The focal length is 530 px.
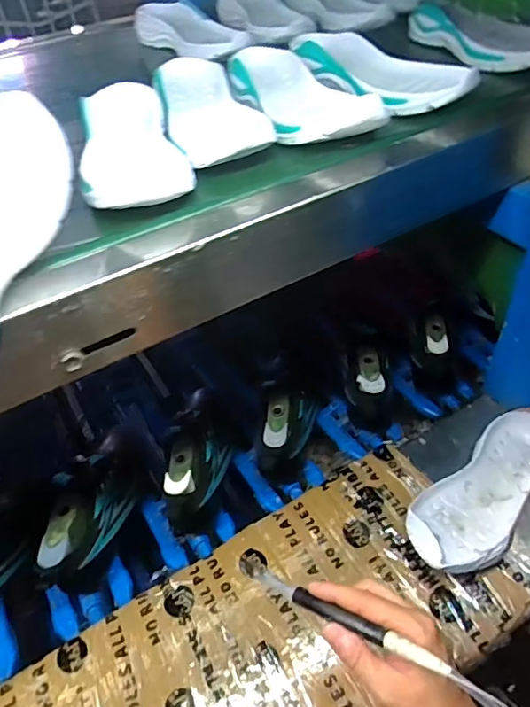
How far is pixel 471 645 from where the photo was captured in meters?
0.532

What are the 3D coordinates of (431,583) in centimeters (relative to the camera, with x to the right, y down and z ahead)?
(18.1, 25.0, 57.8)

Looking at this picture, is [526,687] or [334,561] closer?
[334,561]

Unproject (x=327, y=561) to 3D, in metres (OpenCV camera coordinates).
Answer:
(0.070, 0.233, 0.597)

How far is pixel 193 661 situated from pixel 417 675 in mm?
251

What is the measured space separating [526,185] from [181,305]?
1.427 ft

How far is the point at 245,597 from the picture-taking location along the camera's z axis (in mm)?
574

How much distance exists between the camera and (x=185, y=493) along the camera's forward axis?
617 millimetres

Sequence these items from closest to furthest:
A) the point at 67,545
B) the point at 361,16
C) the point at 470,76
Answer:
the point at 470,76 → the point at 67,545 → the point at 361,16

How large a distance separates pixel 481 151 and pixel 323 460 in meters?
0.495

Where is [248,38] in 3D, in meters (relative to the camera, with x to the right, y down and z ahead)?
(-0.021, -0.411, 0.694)

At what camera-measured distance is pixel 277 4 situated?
82.4 cm

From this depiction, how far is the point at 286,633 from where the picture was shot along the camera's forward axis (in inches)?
21.57

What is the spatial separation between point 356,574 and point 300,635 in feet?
0.291

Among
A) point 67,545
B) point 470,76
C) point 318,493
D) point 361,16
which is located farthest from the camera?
point 361,16

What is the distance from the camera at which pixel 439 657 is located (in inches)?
15.13

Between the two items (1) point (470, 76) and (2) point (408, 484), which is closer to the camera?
(1) point (470, 76)

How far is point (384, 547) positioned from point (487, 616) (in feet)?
0.396

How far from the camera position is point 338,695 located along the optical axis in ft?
1.679

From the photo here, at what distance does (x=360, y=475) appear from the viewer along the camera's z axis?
26.38 inches

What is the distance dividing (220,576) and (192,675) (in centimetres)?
9.9

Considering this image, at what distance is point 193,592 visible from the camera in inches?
22.85
